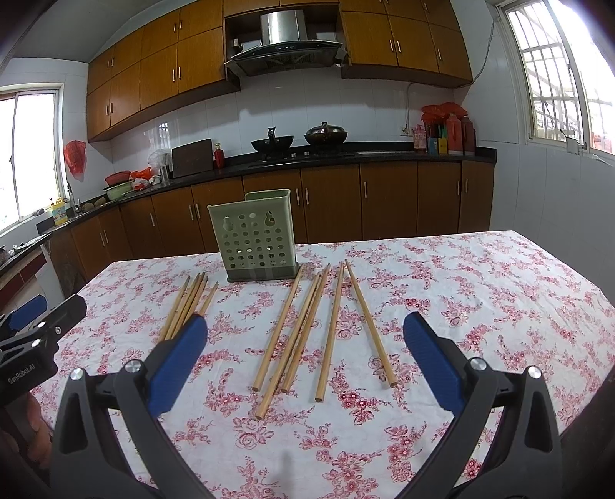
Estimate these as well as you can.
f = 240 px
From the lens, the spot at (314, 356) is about 24 centimeters away.
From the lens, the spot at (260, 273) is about 40 centimeters away.
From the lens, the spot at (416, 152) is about 165 centimeters away.
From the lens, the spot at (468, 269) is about 36 centimeters away.
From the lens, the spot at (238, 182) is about 144 centimeters away.
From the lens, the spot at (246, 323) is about 30 centimeters away.
